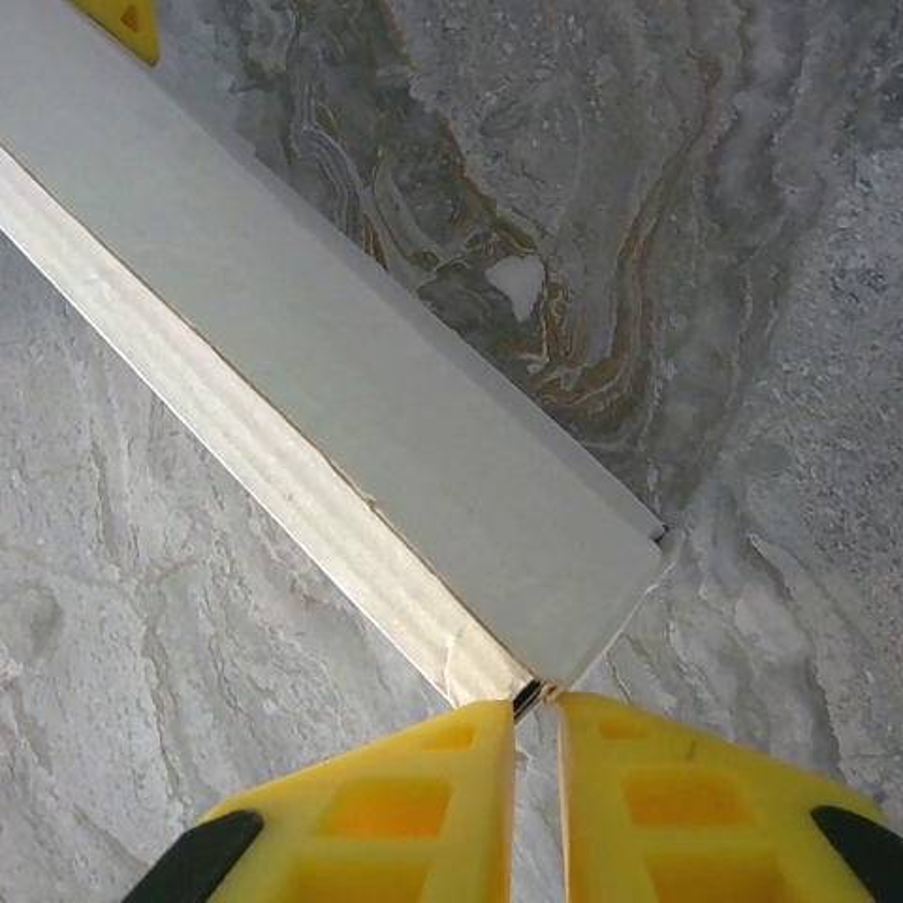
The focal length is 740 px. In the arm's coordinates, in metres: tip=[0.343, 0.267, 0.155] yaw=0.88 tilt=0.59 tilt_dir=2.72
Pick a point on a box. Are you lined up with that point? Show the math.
Box: pixel (360, 396)
Where the gripper would land: (544, 721)
Offset right in the picture: about -0.029 m
Offset up in the picture: about 0.047 m
Picture right, in the arm's axes = (cos(yaw), sin(yaw)) = (cos(0.88), sin(0.88)) = (0.637, 0.771)
Picture up, in the arm's axes = (-sin(yaw), cos(yaw)) = (-0.771, 0.637)
Move = offset right * picture right + offset up * picture up = -0.029 * (0.637, 0.771) + 0.047 * (-0.771, 0.637) = (-0.055, 0.008) m
New position = tip + move = (0.343, 0.267) + (-0.055, 0.008) = (0.288, 0.275) m
Length of the move = sqrt((-0.055)^2 + 0.008^2) = 0.056 m
Lined up (within 0.02 m)? 0.056 >= 0.02, so no
